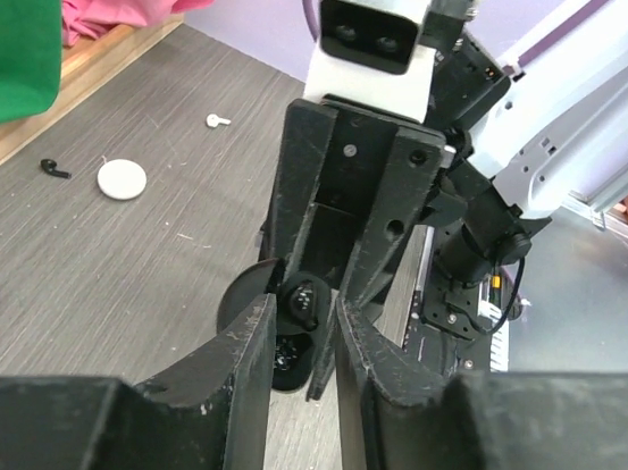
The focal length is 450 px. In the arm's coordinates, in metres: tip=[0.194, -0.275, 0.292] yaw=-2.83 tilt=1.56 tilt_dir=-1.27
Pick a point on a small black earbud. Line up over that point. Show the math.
Small black earbud: at (48, 164)
Going straight down, the gripper lands at: (284, 339)
Error right in the image ≈ -0.214 m
Error up in the image ≈ 0.285 m
Image right, in the arm's axes = (cos(yaw), sin(yaw)) = (cos(-2.83), sin(-2.83)) = (-0.952, -0.307)
Image up, in the arm's axes = (-sin(yaw), cos(yaw)) = (0.307, -0.952)
Move = error right × image right + error up × image up = -0.214 × (-0.952, -0.307) + 0.285 × (0.307, -0.952) = (0.291, -0.206) m
Goal = tip + move = (0.194, -0.275) + (0.291, -0.206) = (0.485, -0.481) m
Length of the move = √(0.291² + (-0.206)²) = 0.357 m
Lined up already (within 0.02 m)? 0.357 ≥ 0.02, so no
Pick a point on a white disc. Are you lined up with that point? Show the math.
White disc: at (120, 177)
Going straight down, the gripper lands at: (284, 339)
Error right in the image ≈ -0.140 m
Error up in the image ≈ 0.284 m
Image right, in the arm's axes = (cos(yaw), sin(yaw)) = (cos(-2.83), sin(-2.83)) = (-0.952, -0.307)
Image up, in the arm's axes = (-sin(yaw), cos(yaw)) = (0.307, -0.952)
Move = error right × image right + error up × image up = -0.140 × (-0.952, -0.307) + 0.284 × (0.307, -0.952) = (0.220, -0.227) m
Goal = tip + move = (0.194, -0.275) + (0.220, -0.227) = (0.414, -0.502) m
Length of the move = √(0.220² + (-0.227)²) = 0.316 m
Lined up (within 0.02 m)? 0.316 ≥ 0.02, so no
